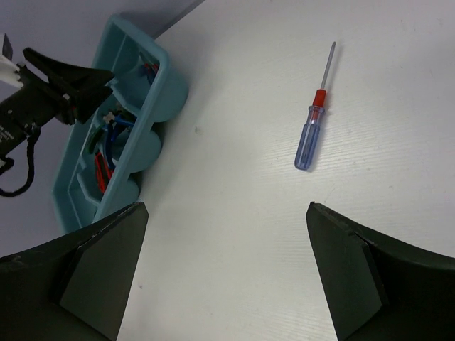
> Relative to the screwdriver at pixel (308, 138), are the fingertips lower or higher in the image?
In the image, the fingertips appear lower than the screwdriver at pixel (308, 138).
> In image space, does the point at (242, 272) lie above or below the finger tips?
In the image, the point at (242, 272) is below the finger tips.
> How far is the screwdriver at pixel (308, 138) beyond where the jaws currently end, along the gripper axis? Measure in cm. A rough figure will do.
It's 18 cm.
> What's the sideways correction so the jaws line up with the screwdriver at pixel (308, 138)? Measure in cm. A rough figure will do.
Estimate: 10 cm to the right.
